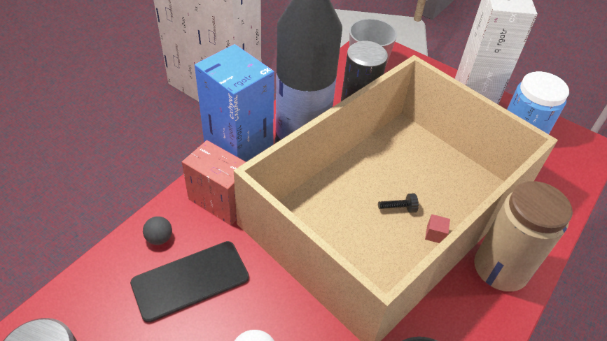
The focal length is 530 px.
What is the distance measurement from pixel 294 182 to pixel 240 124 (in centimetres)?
14.3

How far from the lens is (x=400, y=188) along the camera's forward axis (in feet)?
2.75

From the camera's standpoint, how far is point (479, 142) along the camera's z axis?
857mm

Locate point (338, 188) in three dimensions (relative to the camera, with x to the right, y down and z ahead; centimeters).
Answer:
(5.5, 2.8, 83.3)

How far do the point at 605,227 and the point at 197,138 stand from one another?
1.61 meters

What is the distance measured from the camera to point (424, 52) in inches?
74.51

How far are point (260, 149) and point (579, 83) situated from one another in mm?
2287

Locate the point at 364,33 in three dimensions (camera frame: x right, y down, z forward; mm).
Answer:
(113, -254, 994)

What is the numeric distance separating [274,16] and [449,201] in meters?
2.19

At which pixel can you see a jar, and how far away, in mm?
(522, 235), 638 mm

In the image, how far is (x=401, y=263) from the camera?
2.455ft

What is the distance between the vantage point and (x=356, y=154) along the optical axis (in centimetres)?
88.3

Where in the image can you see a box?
[212,180]

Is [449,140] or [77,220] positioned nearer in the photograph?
[449,140]

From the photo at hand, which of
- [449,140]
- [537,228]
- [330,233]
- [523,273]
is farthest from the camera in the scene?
[449,140]

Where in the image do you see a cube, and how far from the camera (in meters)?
[437,228], 0.758 meters

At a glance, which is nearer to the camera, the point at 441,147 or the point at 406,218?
the point at 406,218

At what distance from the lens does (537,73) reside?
2.882ft

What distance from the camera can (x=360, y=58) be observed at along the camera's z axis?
86.0 cm

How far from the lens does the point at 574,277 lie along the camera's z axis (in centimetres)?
184.6
